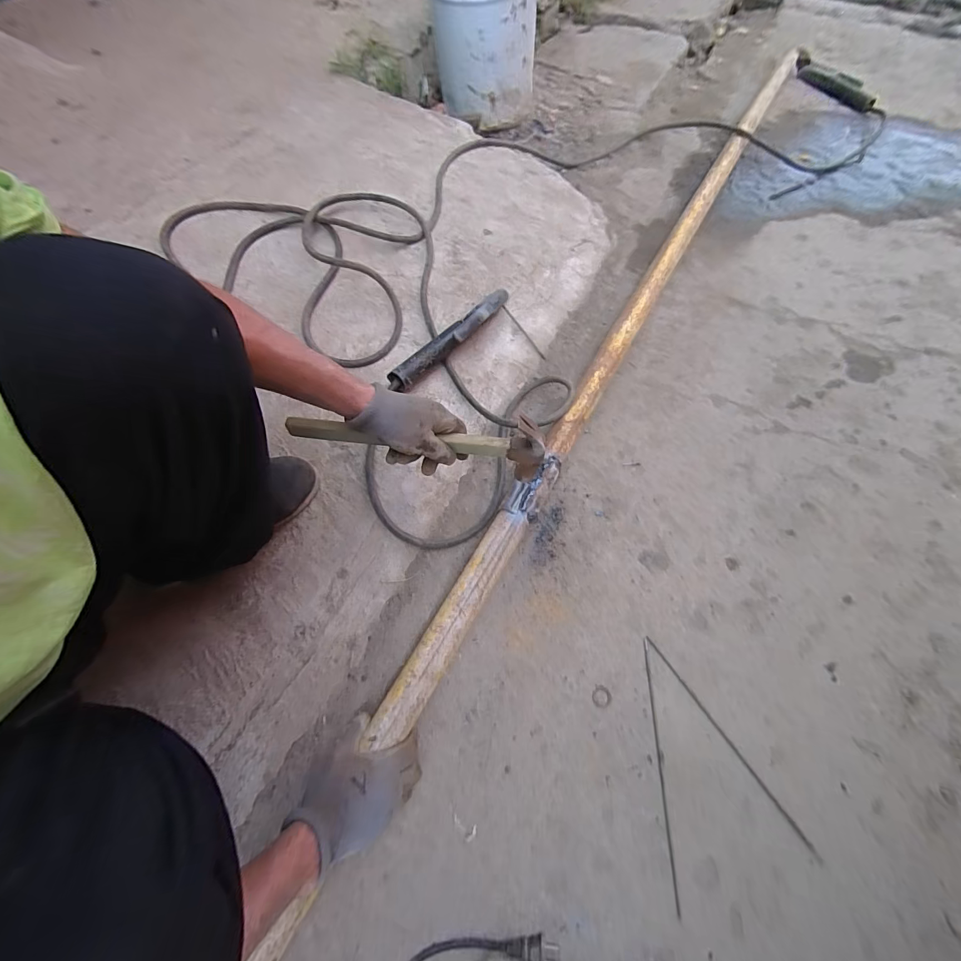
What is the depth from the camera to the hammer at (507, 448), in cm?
53.1
